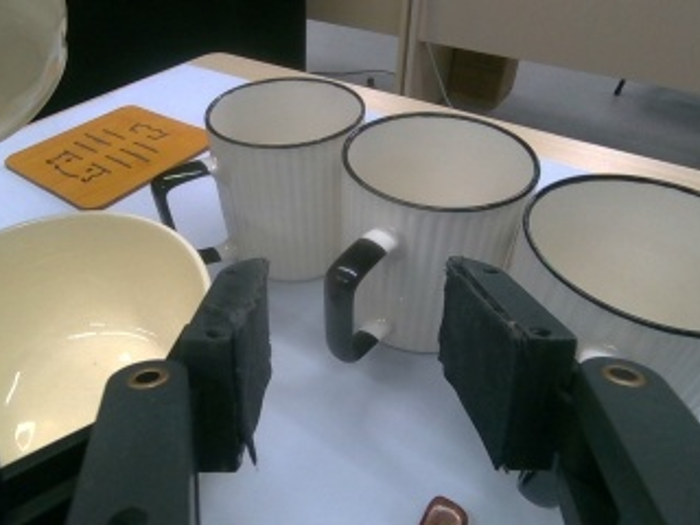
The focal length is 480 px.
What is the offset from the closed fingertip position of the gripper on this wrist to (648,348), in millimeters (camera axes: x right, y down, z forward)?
(89, 19, 36)

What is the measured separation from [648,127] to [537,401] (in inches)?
88.65

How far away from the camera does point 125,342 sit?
20.3 centimetres

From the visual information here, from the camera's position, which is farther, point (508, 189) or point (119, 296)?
point (508, 189)

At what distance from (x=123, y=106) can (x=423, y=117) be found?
382 millimetres

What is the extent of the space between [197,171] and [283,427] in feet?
0.433

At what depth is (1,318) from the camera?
0.182m

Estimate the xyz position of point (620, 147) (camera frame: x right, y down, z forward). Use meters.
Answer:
(0.992, -0.424, 1.822)

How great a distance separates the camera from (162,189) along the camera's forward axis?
0.229 meters

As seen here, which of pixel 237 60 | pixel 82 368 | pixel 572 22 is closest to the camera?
pixel 82 368

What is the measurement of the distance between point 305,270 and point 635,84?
248.5cm

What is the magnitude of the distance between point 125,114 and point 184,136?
88 mm

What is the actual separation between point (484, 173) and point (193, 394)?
20.9cm

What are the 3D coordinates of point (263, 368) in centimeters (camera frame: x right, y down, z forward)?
(-1.6, 2.0, 8.8)

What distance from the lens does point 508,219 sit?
0.193 meters

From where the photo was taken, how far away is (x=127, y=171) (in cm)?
38.1

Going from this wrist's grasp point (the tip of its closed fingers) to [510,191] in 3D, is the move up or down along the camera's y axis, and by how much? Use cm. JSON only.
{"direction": "up", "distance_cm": 4.0}

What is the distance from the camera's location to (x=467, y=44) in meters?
1.622

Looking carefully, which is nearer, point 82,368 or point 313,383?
point 82,368

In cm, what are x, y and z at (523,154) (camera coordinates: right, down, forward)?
(7.9, -5.0, 22.4)

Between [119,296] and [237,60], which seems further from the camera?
[237,60]

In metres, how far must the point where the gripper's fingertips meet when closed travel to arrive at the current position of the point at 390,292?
0.110

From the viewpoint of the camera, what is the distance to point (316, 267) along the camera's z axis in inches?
11.06

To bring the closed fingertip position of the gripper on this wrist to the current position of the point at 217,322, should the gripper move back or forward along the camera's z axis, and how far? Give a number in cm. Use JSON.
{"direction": "back", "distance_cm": 3.9}

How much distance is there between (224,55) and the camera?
2.170ft

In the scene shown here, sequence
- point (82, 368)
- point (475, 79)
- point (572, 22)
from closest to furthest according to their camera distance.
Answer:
1. point (82, 368)
2. point (572, 22)
3. point (475, 79)

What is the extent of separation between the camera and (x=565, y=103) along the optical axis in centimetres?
209.5
